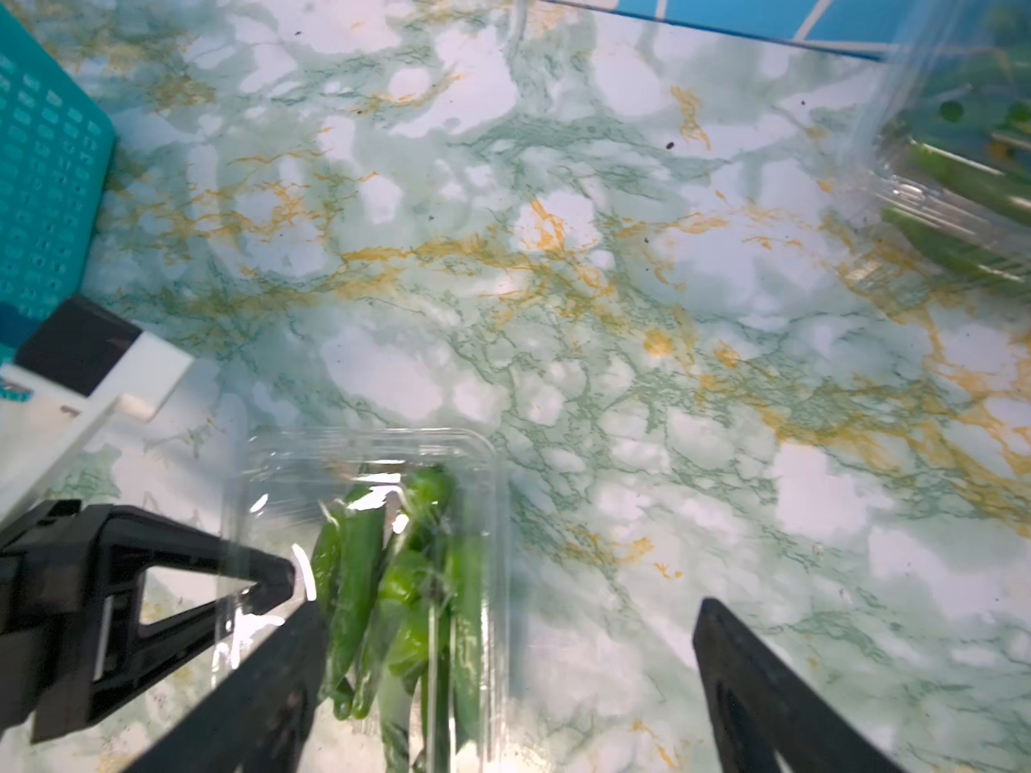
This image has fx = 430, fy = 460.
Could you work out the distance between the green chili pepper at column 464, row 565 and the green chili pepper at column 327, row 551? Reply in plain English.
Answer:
Going straight from the green chili pepper at column 464, row 565 to the green chili pepper at column 327, row 551 covers 7.5cm.
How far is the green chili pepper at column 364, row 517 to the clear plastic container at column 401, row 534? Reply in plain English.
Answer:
distance from the green chili pepper at column 364, row 517 to the clear plastic container at column 401, row 534 is roughly 2.2cm
